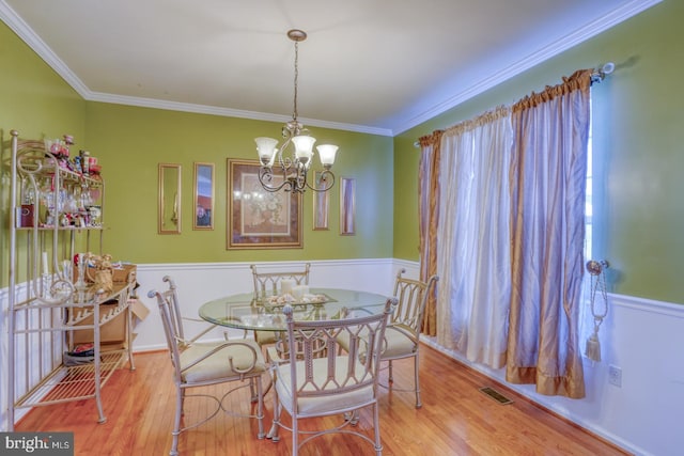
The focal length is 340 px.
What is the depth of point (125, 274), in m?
3.055
